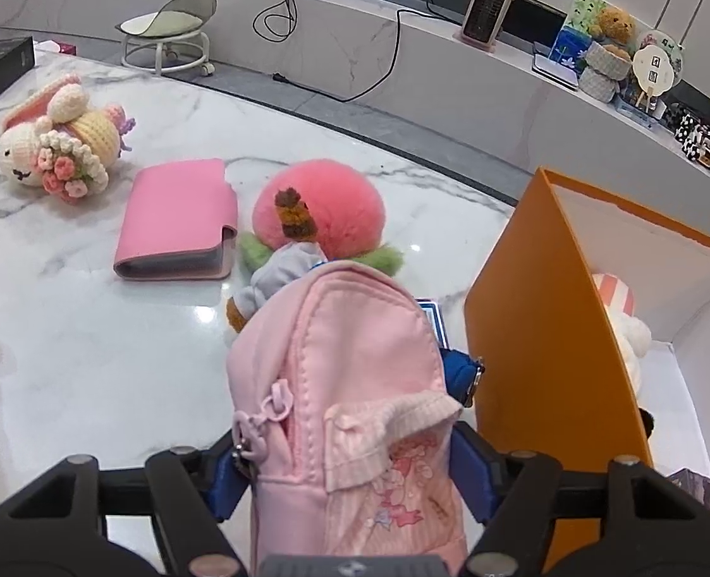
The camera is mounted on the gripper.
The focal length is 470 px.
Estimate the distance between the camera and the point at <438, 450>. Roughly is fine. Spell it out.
twelve centimetres

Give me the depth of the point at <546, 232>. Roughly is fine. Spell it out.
twenty-three centimetres

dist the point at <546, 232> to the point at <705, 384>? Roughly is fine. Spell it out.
twenty-three centimetres

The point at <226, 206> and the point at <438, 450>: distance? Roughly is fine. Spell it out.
twenty-four centimetres

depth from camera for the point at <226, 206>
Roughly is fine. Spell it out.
thirty-one centimetres

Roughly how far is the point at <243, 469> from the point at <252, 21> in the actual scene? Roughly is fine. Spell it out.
one hundred fifty-six centimetres

